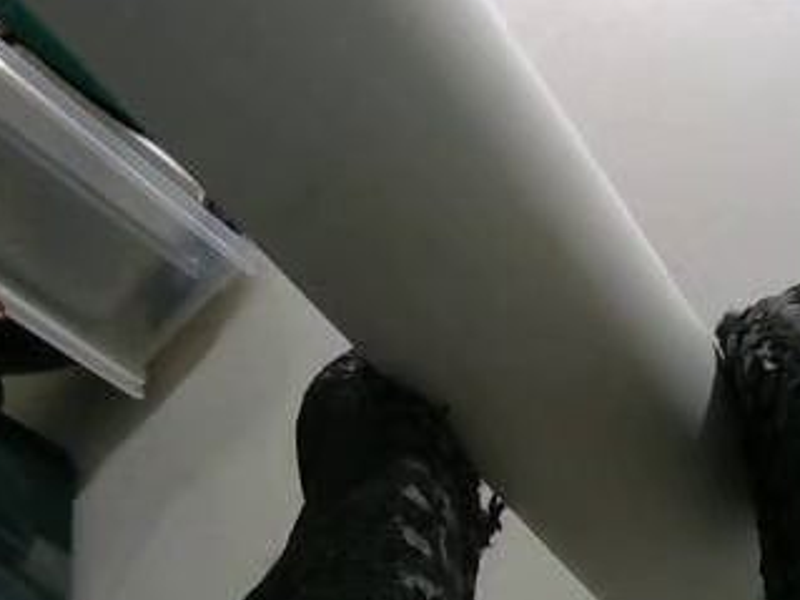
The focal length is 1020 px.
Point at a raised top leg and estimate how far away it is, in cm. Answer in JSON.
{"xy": [282, 96], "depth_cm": 7.2}
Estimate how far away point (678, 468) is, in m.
0.091
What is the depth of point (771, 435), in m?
0.082
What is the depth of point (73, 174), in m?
0.778
